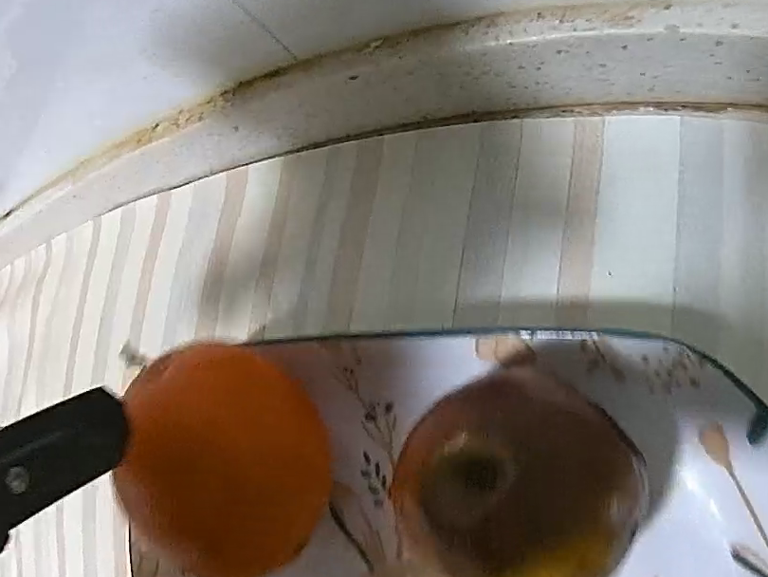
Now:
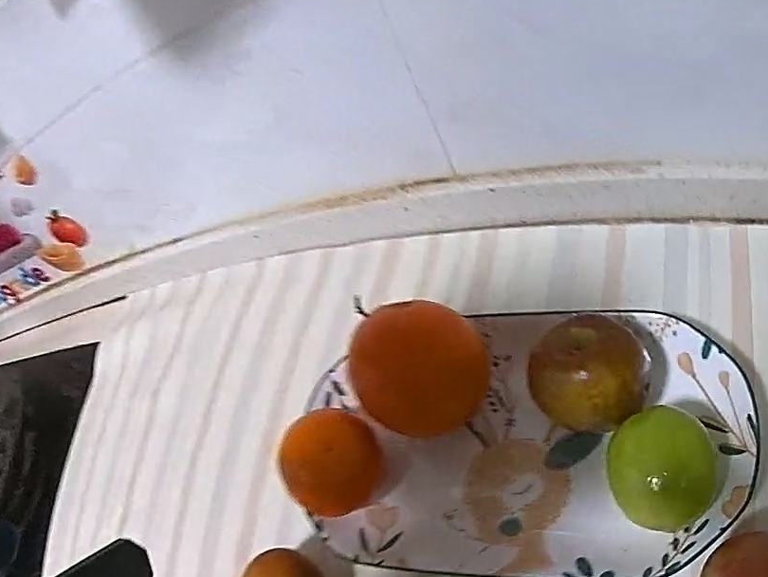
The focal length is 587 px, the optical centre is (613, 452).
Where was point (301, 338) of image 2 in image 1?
[135, 345]
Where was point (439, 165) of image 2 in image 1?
[266, 52]
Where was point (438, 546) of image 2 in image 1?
out of view
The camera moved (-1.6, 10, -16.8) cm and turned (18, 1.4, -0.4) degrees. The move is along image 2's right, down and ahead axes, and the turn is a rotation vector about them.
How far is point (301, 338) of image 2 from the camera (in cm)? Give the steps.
In image 1: (135, 345)
Lens distortion: too large to triangulate
Depth by eye ≈ 39.2 cm
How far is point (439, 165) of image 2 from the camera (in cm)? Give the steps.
In image 1: (266, 52)
Lens distortion: too large to triangulate
Depth by eye ≈ 36.1 cm
